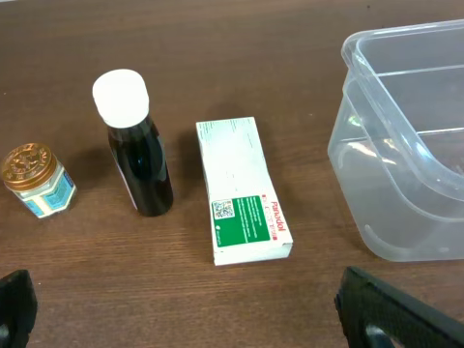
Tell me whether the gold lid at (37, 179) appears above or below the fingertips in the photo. above
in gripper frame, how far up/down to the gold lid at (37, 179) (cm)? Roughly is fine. 3 centimetres down
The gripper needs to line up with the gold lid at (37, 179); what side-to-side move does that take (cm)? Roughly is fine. 11 centimetres to the left
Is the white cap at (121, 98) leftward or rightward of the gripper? left
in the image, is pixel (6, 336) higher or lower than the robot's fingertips lower
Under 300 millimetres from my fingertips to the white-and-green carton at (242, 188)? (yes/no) yes
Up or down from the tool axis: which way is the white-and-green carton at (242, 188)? down
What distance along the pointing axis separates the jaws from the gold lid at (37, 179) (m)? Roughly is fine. 0.13 metres
